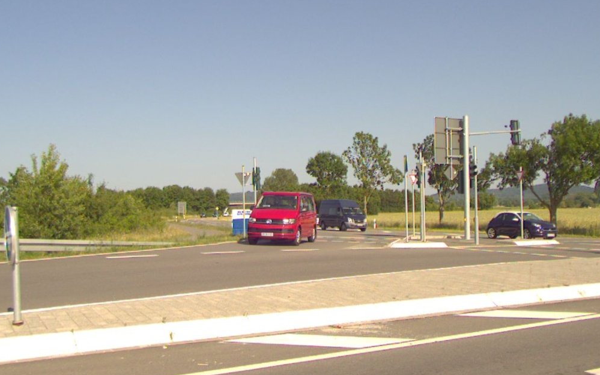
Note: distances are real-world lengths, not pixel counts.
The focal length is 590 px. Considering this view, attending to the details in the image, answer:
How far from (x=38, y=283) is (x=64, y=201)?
23.8m

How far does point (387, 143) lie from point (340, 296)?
237 feet

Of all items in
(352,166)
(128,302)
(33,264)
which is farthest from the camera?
(352,166)

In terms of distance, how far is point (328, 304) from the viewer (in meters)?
7.56

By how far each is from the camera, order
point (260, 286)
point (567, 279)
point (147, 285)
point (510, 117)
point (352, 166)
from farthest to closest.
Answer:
point (352, 166)
point (510, 117)
point (567, 279)
point (147, 285)
point (260, 286)

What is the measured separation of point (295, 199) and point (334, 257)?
8.56m

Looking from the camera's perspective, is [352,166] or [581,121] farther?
[352,166]

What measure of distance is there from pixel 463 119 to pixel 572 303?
23289 millimetres

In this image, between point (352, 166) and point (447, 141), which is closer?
point (447, 141)

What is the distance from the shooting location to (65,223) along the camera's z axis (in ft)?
108

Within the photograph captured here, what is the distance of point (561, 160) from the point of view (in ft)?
161

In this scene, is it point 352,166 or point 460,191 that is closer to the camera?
point 460,191

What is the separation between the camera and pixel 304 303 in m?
7.59

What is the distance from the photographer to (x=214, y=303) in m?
7.39

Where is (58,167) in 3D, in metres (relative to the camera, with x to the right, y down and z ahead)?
(-13.61, -1.06, 32.41)

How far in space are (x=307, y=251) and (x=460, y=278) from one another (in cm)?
710

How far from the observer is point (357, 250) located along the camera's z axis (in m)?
17.5

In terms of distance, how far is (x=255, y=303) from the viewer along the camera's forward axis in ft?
24.6

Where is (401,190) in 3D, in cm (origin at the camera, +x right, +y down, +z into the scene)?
(386, 11, 2318)

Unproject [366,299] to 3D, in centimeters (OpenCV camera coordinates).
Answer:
(87, 143, 786)

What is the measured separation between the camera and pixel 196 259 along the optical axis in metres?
13.6

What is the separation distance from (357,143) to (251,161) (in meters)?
49.4

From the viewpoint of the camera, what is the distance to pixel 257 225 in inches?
849
